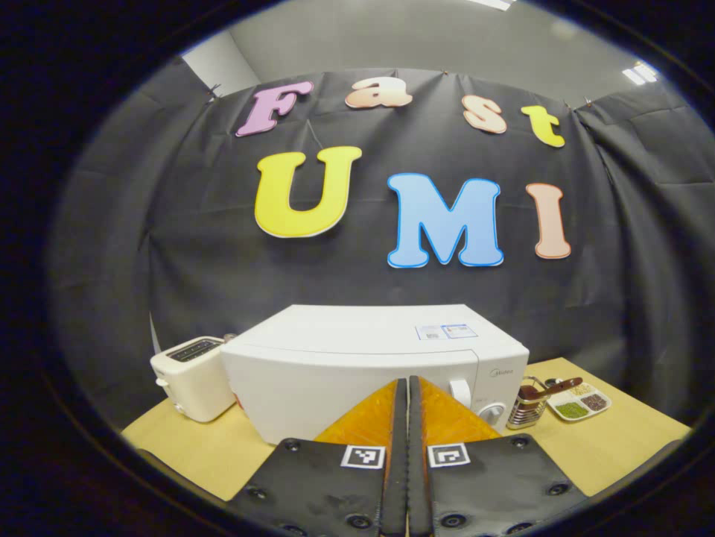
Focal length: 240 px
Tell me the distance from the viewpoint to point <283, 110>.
72.9 cm

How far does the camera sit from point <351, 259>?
68.8 cm

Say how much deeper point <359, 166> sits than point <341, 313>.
19.7 cm

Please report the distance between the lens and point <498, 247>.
65.1 cm

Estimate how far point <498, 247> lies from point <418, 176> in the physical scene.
36.4 cm

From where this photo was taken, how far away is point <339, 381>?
26.8 cm

